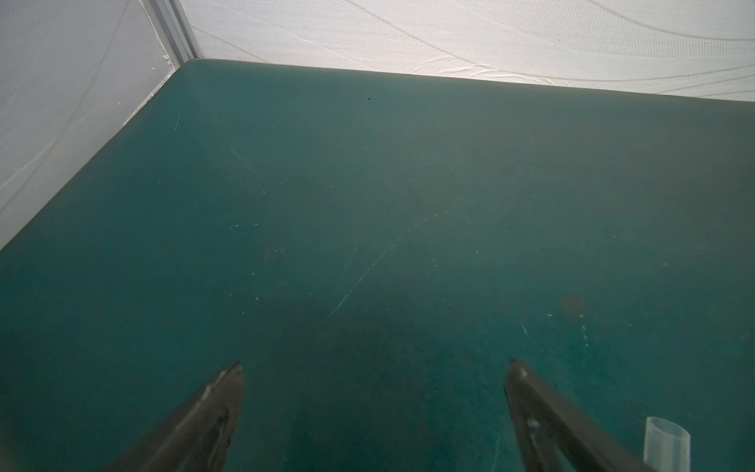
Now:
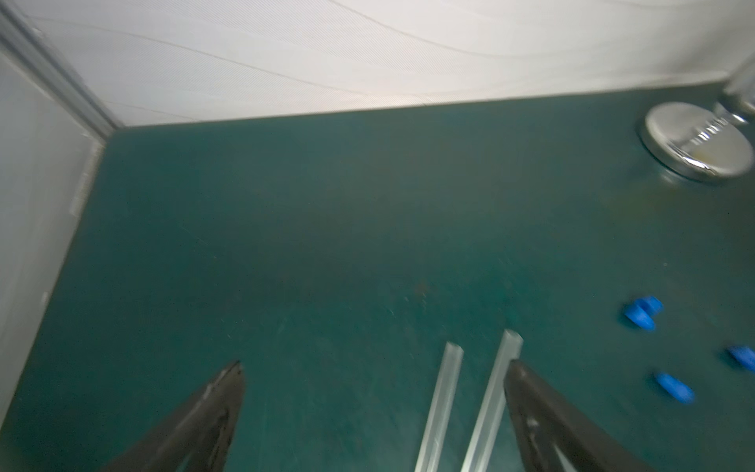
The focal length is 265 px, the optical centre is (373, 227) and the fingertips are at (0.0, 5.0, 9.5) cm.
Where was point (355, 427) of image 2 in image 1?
out of view
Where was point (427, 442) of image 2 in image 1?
out of view
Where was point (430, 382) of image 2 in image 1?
out of view
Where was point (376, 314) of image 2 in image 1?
[496, 326]
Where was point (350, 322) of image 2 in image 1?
[453, 328]
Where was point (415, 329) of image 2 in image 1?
[573, 374]
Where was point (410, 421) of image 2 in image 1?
out of view
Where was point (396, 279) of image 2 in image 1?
[529, 281]
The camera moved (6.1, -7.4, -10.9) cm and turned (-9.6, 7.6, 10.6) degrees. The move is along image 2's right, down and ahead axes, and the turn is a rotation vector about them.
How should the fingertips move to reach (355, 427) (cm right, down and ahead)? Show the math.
Same point in image 1: out of view, so can't triangulate
Depth: about 25.1 cm
Right of the camera: about -1.7 cm
Down from the camera: about 17.8 cm
Offset = (right, down, depth) - fingertips = (-1.7, 17.8, 25.1) - (0.0, 5.0, 9.5) = (-1.7, 12.8, 15.6) cm
Would the fingertips close on that exact spot? no
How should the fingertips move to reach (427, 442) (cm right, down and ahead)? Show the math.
Same point in image 1: out of view, so can't triangulate
Depth: about 24.8 cm
Right of the camera: about 5.1 cm
Down from the camera: about 18.9 cm
Offset = (right, down, depth) - fingertips = (5.1, 18.9, 24.8) - (0.0, 5.0, 9.5) = (5.1, 13.9, 15.3) cm
Would the fingertips close on that exact spot? no
